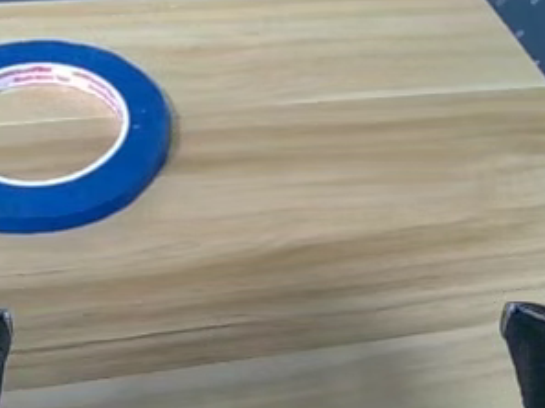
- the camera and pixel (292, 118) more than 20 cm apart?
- yep
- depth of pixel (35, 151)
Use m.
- approximately 0.304 m
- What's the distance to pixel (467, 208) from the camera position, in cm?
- approximately 32.0 cm
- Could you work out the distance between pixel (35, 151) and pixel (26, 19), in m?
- approximately 0.103 m
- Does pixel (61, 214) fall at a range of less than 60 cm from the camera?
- yep
